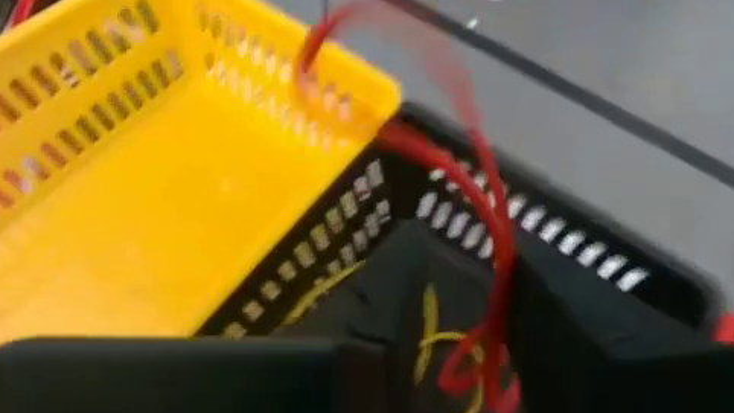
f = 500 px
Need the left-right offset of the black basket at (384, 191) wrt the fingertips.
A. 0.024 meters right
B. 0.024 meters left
B
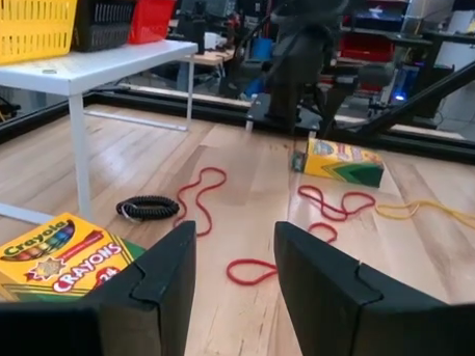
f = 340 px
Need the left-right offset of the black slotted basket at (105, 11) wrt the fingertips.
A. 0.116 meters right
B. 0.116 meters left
B
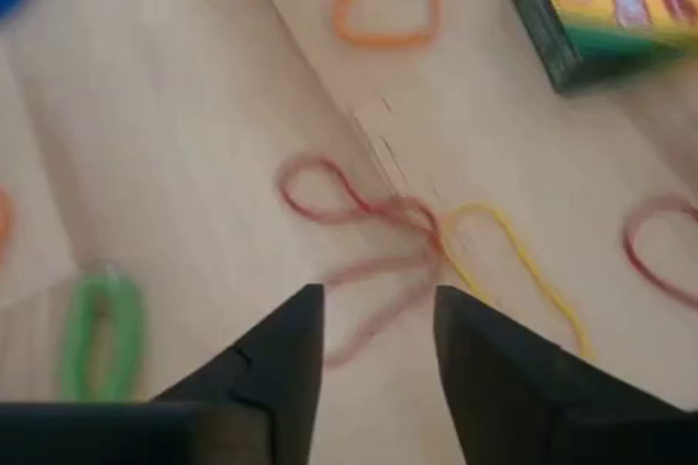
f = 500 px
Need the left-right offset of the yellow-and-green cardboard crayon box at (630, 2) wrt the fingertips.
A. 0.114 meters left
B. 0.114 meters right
B
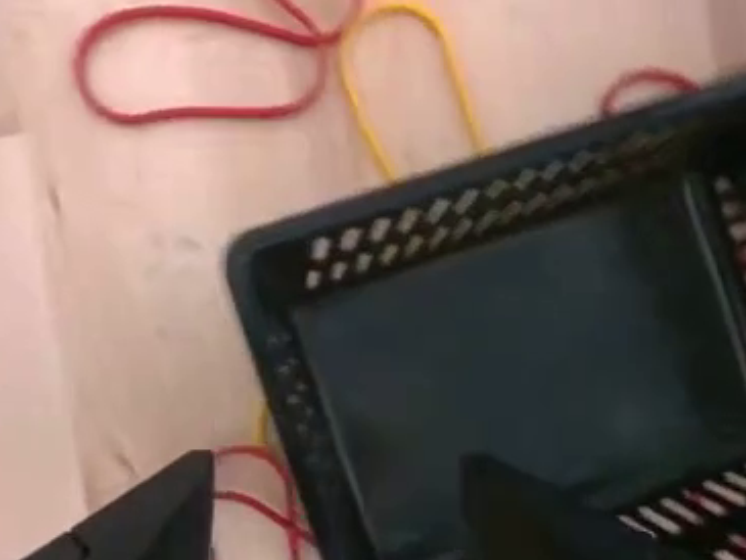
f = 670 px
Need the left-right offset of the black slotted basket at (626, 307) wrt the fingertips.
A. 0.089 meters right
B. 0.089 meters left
A
